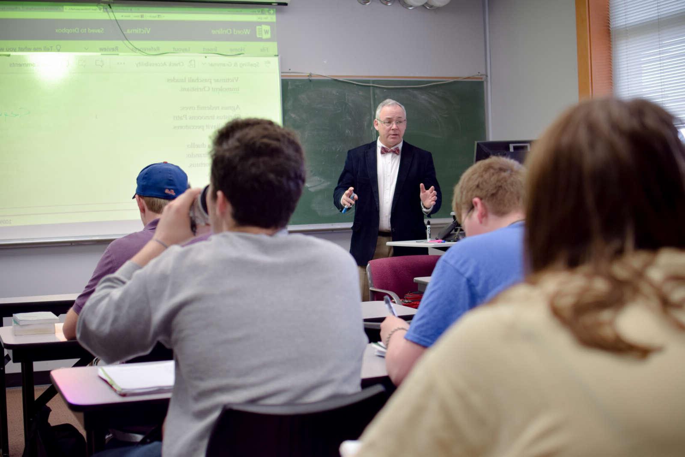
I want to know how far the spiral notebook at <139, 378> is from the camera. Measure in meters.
Approx. 3.243 m.
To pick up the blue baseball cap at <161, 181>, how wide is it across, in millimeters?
Approx. 155 mm.
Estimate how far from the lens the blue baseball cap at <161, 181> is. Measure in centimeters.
Approx. 407.6 cm.
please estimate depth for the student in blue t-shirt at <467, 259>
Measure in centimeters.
Approx. 317.9 cm.
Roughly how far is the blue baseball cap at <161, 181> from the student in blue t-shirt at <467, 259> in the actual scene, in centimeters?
Approx. 153.3 cm.
